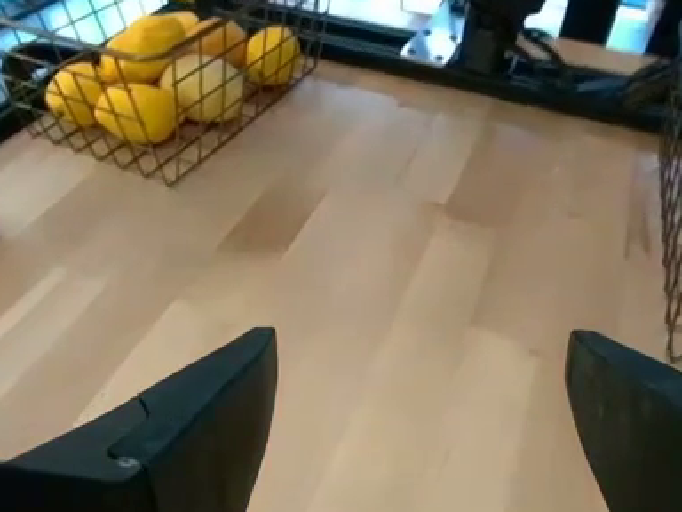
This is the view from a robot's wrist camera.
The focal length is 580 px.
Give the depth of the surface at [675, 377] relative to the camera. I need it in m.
Approx. 0.082 m.
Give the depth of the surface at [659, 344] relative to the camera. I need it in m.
Approx. 0.367 m.
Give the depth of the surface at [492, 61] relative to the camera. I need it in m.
Approx. 0.566 m.
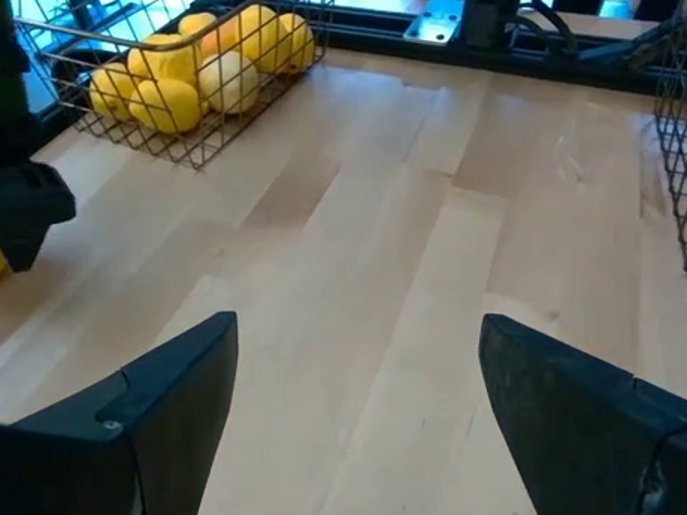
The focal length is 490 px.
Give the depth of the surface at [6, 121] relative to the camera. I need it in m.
Approx. 0.265 m.
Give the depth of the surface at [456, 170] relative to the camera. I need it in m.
Approx. 0.419 m.
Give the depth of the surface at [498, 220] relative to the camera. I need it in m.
Approx. 0.379 m.
